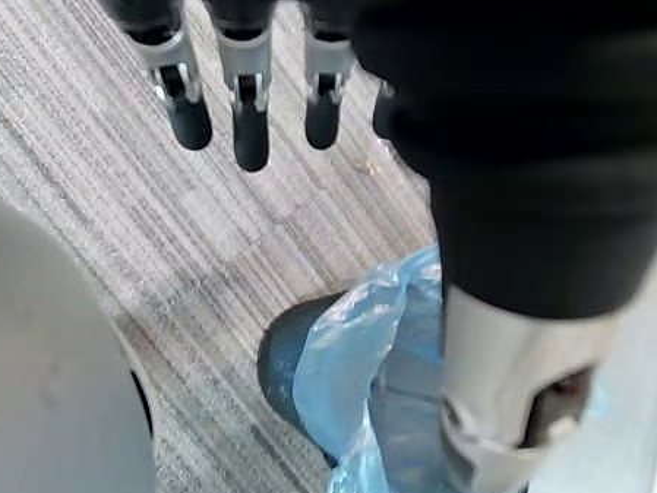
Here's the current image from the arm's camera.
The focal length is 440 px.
is the point at [327, 367] behind the point at [22, 288] depth-wise Answer: yes
Depth estimate for the point at [515, 446], please. I need it in centimetres. Answer: The point at [515, 446] has a depth from the camera of 9.3 centimetres.
how far apart the point at [485, 445] and the point at [515, 446]
I need it in centimetres. Answer: The estimated distance from the point at [515, 446] to the point at [485, 445] is 0.6 centimetres.
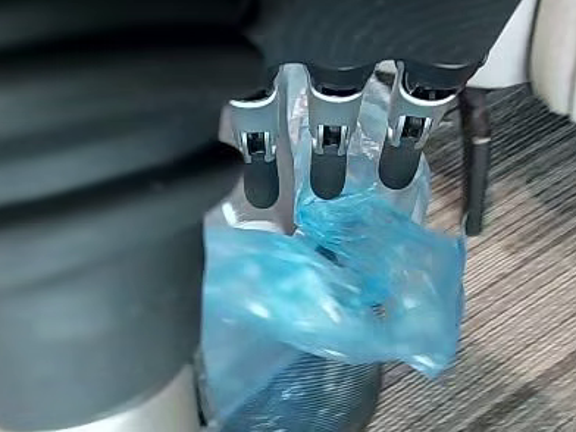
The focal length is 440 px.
is the point at [426, 30] behind the point at [68, 102] depth-wise Answer: yes
Depth estimate for the point at [127, 356], please. I need it in centimetres. Answer: The point at [127, 356] has a depth from the camera of 6.2 centimetres.
how far apart the point at [127, 356] and the point at [328, 2]
I need it in centimetres. Answer: The estimated distance from the point at [328, 2] to the point at [127, 356] is 5.7 centimetres.
